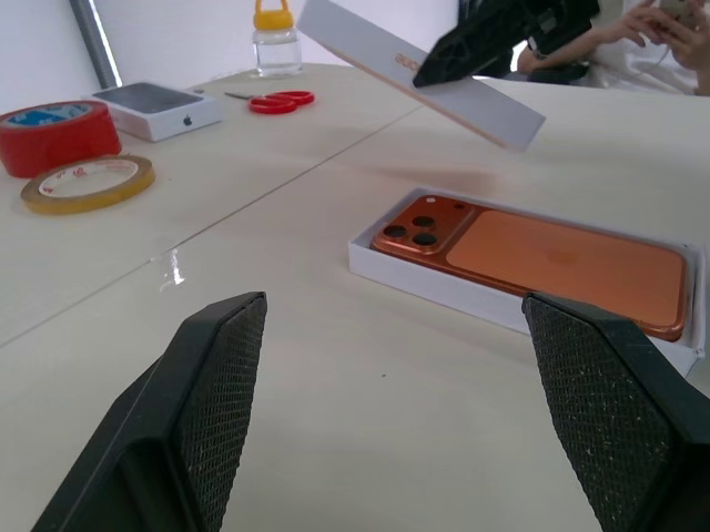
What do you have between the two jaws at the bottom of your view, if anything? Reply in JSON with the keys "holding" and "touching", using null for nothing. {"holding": null, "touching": null}
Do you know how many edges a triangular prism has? Nine edges
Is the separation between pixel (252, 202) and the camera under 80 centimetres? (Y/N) Y
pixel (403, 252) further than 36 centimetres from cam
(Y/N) N
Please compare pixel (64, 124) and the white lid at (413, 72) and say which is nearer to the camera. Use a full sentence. Looking at pixel (64, 124) and the white lid at (413, 72), the camera sits closer to the white lid at (413, 72).
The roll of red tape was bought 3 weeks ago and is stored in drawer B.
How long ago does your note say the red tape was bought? The red tape was bought 3 weeks ago.
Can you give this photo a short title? Unboxing an orange phone
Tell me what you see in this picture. A tabletop scene is in view, with an orange phone in an open white box, a black gripper holding up a white box cover, and tape, scissors, a bottle and another box further back.
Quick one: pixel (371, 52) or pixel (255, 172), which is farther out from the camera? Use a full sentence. Depth comparison of pixel (255, 172) and pixel (371, 52): the farther is pixel (255, 172).
